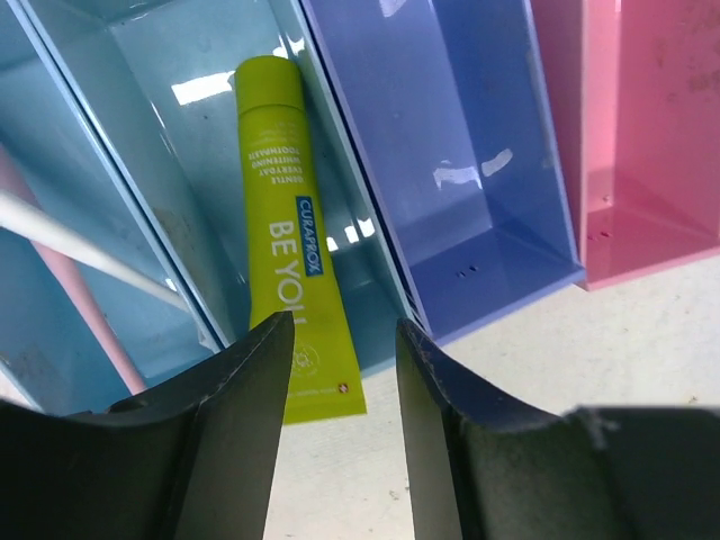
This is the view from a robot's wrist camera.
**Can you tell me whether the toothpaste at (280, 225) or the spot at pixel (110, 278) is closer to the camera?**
the toothpaste at (280, 225)

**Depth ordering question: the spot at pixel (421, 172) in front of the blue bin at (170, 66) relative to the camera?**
no

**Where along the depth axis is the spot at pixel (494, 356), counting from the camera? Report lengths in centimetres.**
29.0 cm

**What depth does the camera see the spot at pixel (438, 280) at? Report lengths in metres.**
0.224 m

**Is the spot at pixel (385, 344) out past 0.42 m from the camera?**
no

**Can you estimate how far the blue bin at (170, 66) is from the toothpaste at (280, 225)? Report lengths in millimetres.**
91 mm

